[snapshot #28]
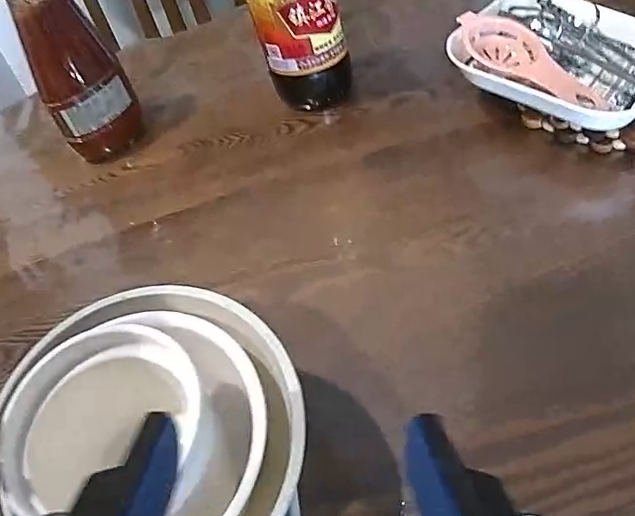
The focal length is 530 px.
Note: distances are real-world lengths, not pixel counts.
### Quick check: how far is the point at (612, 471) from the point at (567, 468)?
2.2 cm

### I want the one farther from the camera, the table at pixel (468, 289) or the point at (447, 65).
the point at (447, 65)

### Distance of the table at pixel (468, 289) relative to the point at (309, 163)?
14.8 cm

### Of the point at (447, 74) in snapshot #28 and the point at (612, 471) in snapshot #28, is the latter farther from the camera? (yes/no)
no

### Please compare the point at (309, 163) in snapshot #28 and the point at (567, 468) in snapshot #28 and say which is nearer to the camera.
the point at (567, 468) in snapshot #28

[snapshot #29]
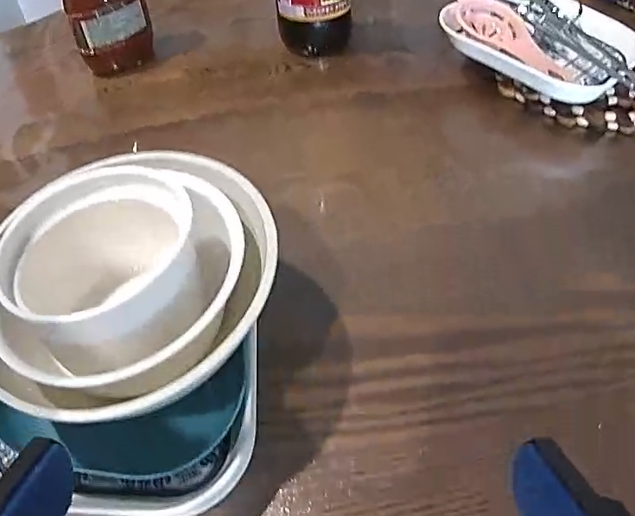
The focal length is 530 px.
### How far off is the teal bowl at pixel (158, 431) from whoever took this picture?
19.1 cm

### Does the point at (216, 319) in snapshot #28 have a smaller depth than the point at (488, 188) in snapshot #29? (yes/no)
yes

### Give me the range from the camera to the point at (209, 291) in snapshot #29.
20.8 cm

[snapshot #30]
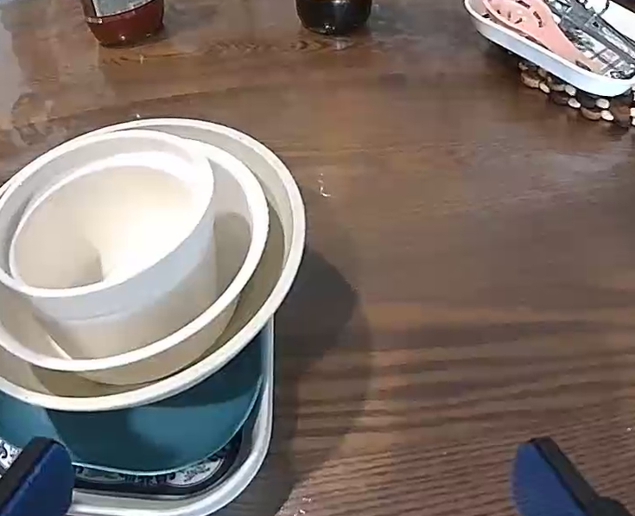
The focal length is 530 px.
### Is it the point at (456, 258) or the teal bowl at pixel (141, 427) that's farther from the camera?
the point at (456, 258)

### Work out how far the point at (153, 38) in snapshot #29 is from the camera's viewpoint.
48.8 cm

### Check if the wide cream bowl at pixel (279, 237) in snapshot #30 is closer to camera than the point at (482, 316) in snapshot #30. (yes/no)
yes

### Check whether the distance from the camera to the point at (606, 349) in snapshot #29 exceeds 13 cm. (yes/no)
yes

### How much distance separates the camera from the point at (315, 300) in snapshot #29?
27.1 cm

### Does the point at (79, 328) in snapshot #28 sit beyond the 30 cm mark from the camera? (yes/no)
no

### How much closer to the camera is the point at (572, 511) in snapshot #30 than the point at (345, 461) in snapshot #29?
13.4 cm

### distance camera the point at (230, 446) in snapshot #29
19.5 cm

